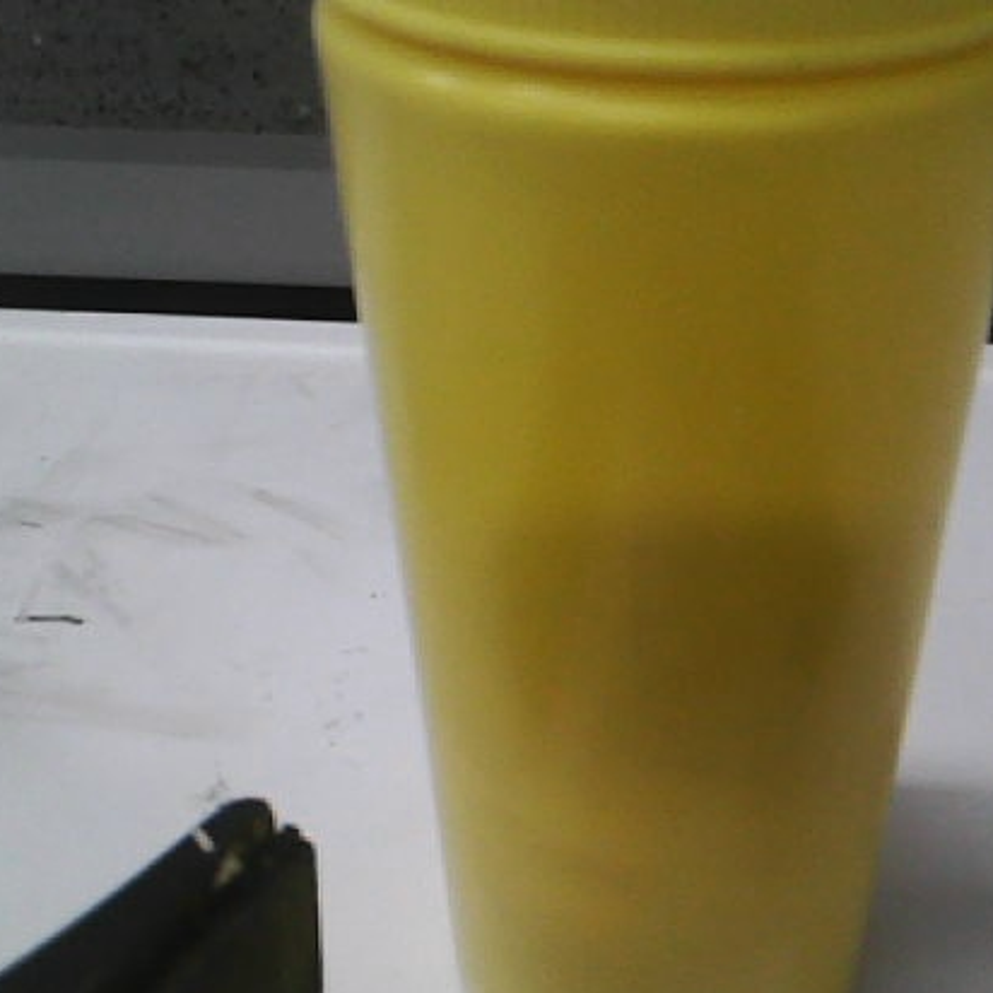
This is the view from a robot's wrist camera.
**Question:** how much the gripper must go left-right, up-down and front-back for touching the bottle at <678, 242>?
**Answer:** Right: 0 centimetres / up: 6 centimetres / back: 1 centimetre.

